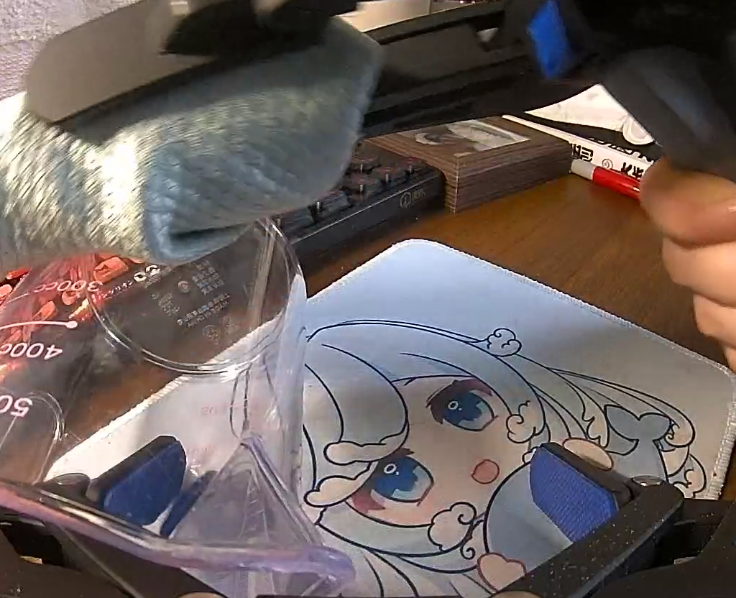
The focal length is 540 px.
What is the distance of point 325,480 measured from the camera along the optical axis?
175mm

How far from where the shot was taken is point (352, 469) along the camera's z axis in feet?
0.587

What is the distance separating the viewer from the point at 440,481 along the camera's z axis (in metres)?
0.176

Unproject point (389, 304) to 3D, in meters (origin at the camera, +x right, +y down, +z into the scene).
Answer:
(0.010, 0.003, 0.252)

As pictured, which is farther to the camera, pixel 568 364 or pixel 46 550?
pixel 568 364

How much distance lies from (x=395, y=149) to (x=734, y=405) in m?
0.260

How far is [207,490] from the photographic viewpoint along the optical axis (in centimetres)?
12.8

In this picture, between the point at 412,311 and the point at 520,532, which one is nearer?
the point at 520,532

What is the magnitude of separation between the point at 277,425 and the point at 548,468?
3.22 inches

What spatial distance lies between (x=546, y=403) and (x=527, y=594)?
153 millimetres

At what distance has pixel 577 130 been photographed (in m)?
0.400

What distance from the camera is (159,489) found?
11.0cm

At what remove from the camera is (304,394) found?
20.6 centimetres

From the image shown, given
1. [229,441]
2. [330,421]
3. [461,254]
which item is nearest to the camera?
[229,441]

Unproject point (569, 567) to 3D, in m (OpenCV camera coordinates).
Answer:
(0.029, 0.038, 0.066)

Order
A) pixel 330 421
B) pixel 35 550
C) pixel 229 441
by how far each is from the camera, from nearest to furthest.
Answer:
pixel 35 550 < pixel 229 441 < pixel 330 421

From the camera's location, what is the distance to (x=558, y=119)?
40.9 centimetres

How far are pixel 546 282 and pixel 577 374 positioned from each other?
0.069 m

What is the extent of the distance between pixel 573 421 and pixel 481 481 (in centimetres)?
4.9

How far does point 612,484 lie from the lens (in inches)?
3.94

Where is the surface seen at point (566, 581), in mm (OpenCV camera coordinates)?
(27, 38, 63)

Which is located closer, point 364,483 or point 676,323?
point 364,483
